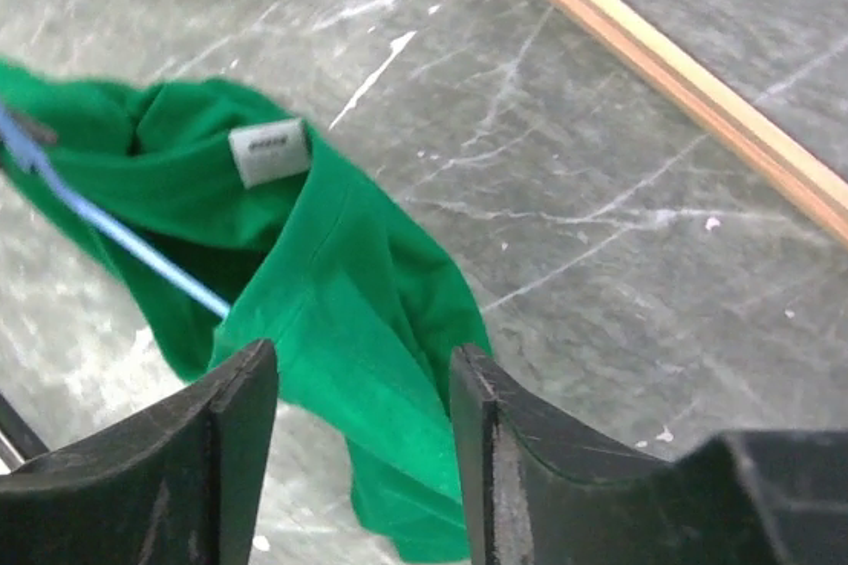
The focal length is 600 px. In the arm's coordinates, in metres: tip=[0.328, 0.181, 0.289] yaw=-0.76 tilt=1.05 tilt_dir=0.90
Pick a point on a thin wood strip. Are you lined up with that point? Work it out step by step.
Thin wood strip: pixel (805, 181)
Spot straight below the gripper: (410, 355)
Gap right in the image ≈ 0.228 m
Gap up in the image ≈ 0.112 m
Image right, in the arm's axes = (cos(yaw), sin(yaw)) = (cos(-0.76), sin(-0.76)) = (0.725, -0.689)
Image up, in the arm's axes = (-sin(yaw), cos(yaw)) = (0.689, 0.725)
Move = gap right · image right + gap up · image up = 0.228 · (0.725, -0.689) + 0.112 · (0.689, 0.725) = (0.242, -0.076) m
New position = tip + move = (0.328, 0.181) + (0.242, -0.076) = (0.570, 0.105) m
Length of the move = √(0.242² + (-0.076)²) = 0.254 m
Lined up (within 0.02 m)? 0.254 ≥ 0.02, so no
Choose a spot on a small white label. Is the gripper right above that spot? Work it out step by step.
Small white label: pixel (271, 152)
Spot straight below the gripper: (410, 355)
Gap right in the image ≈ -0.060 m
Gap up in the image ≈ 0.086 m
Image right, in the arm's axes = (cos(yaw), sin(yaw)) = (cos(-0.76), sin(-0.76)) = (0.725, -0.689)
Image up, in the arm's axes = (-sin(yaw), cos(yaw)) = (0.689, 0.725)
Move = gap right · image right + gap up · image up = -0.060 · (0.725, -0.689) + 0.086 · (0.689, 0.725) = (0.016, 0.104) m
New position = tip + move = (0.328, 0.181) + (0.016, 0.104) = (0.344, 0.285) m
Length of the move = √(0.016² + 0.104²) = 0.105 m
Lined up (within 0.02 m)? 0.105 ≥ 0.02, so no
